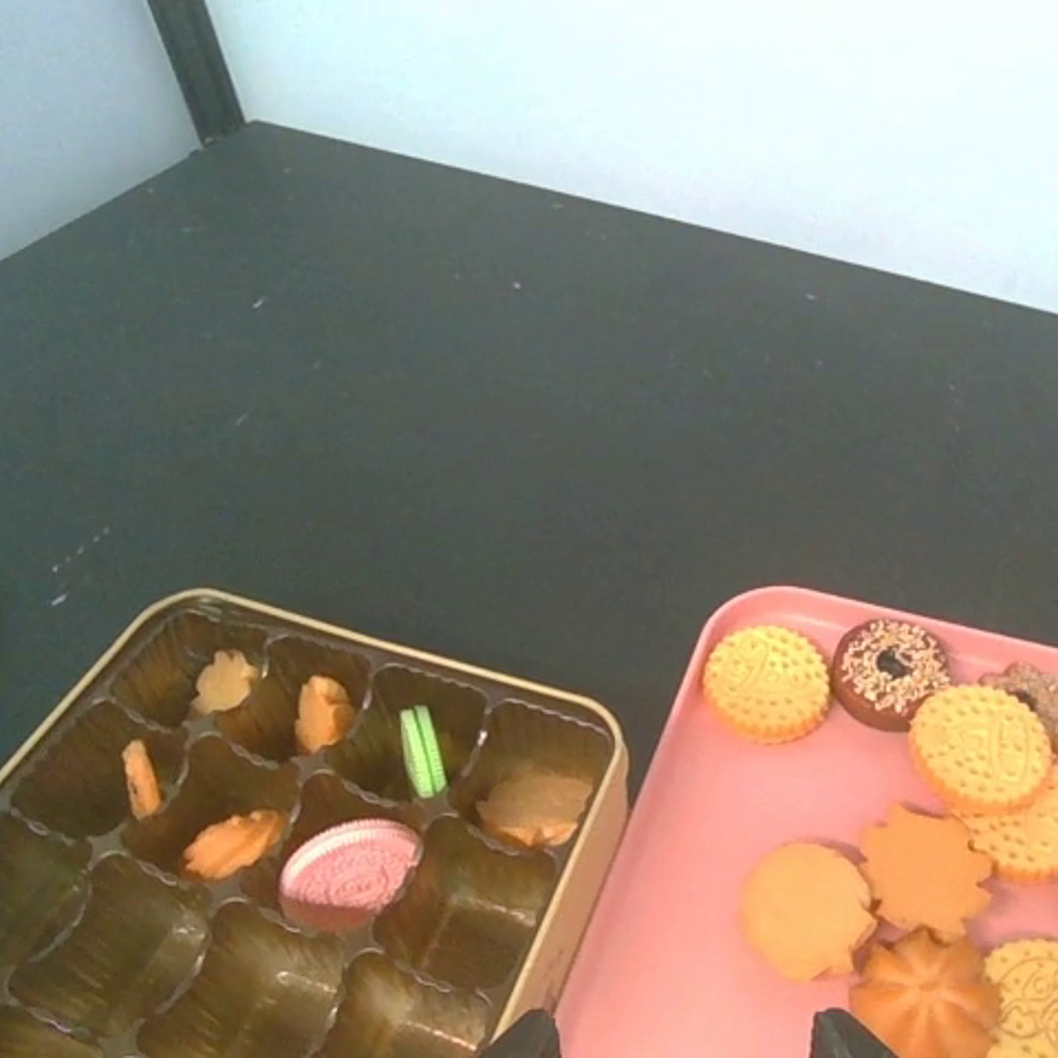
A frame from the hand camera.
To move the pink sandwich cookie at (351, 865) to the centre of the picture, should it be slid right or left?
A) right B) left
A) right
Nudging the pink sandwich cookie so it sits nearer the image's vertical centre line means moving it which way, left or right?
A) left B) right
B) right
